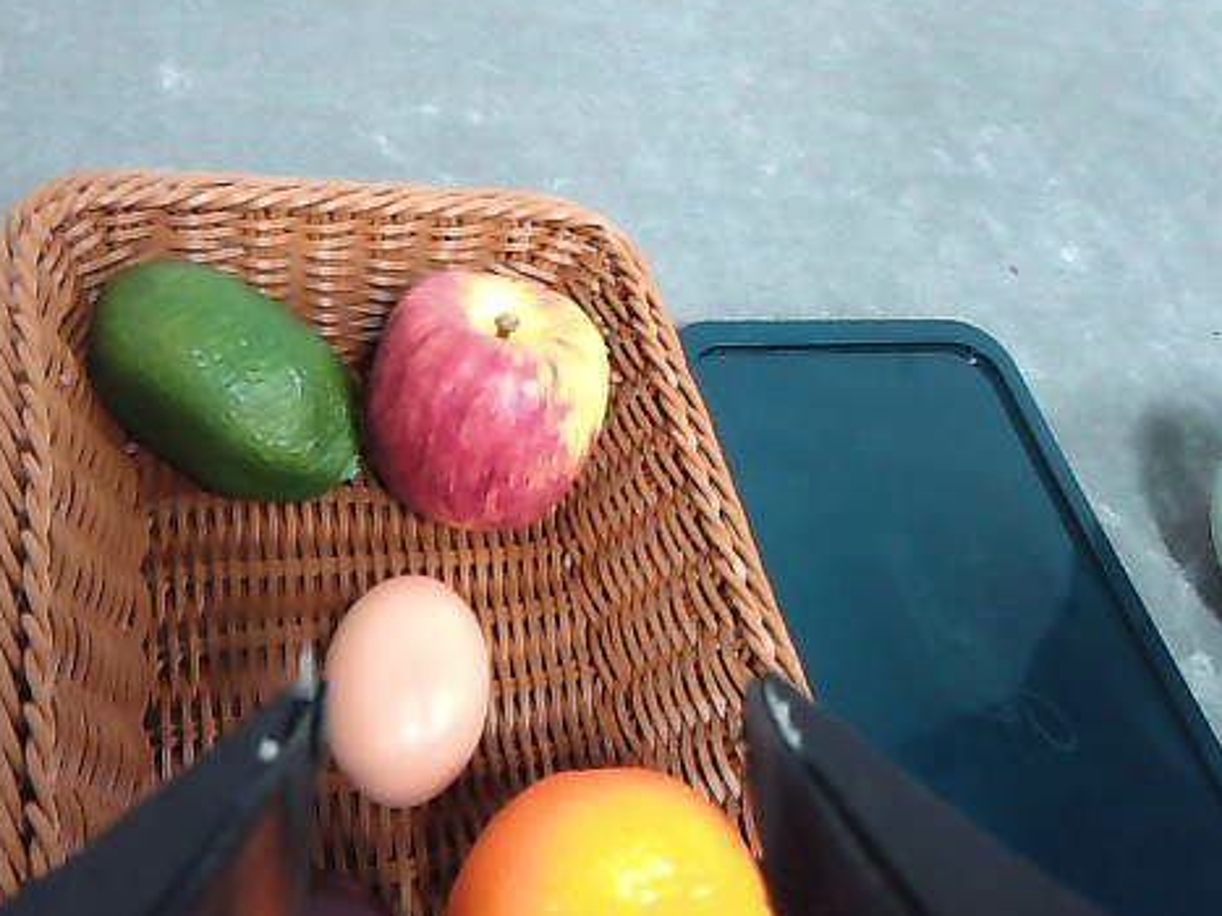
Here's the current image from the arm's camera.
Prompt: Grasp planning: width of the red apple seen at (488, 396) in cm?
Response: 6.9 centimeters

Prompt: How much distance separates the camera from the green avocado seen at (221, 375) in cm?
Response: 32.2 centimeters

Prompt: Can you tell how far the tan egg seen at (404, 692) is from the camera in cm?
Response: 29.8 centimeters

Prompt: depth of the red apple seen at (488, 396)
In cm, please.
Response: 32.5 centimeters

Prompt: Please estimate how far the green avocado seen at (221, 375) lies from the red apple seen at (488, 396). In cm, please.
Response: 7.2 centimeters

